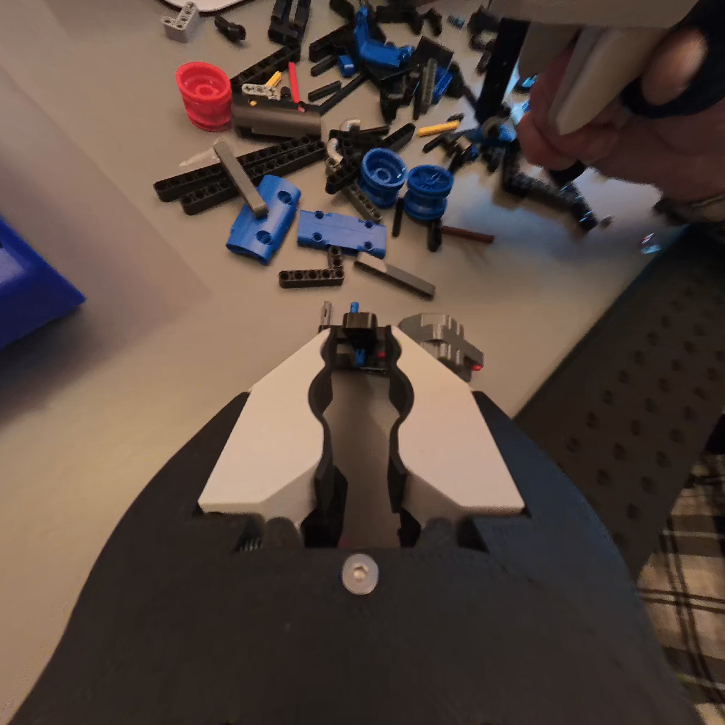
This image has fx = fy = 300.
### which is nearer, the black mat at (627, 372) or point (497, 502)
The nearer one is point (497, 502).

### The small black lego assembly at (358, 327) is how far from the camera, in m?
I'd say 0.138 m.

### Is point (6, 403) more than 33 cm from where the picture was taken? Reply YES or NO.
NO

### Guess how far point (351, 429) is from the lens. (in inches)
6.6 in.

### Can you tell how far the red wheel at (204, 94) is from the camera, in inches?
I'd estimate 7.5 in.

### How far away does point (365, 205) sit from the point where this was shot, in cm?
About 20.2 cm from the camera.

